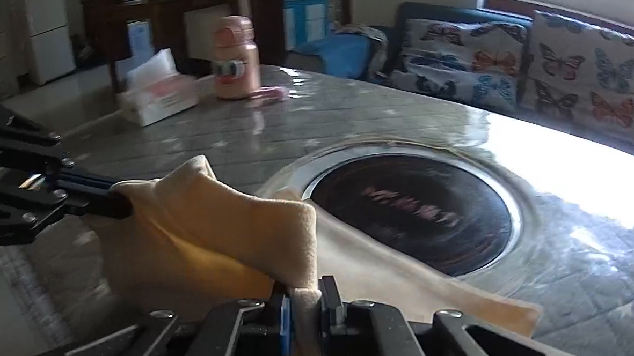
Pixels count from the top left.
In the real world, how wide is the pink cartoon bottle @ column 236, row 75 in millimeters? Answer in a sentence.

It's about 84 millimeters across.

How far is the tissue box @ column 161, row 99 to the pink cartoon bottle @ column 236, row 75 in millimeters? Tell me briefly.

Straight line: 145 millimeters.

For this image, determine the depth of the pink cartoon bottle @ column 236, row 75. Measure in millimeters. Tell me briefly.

711 millimeters or so.

